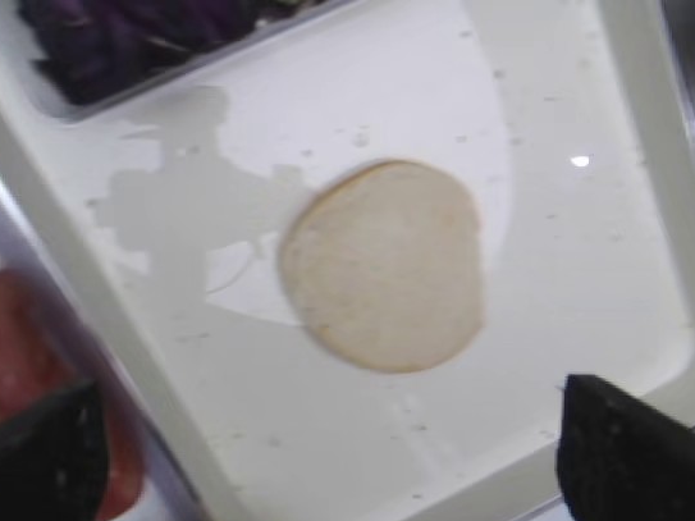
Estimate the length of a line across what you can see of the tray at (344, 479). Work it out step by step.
Physical size ≈ 24.8 cm
Opposite edges: (96, 330), (663, 25)
Apparent size = √((663 - 96)² + (330 - 25)²) = 644 px
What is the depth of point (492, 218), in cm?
27.1
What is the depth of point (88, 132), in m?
0.229
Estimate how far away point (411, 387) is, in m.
0.283
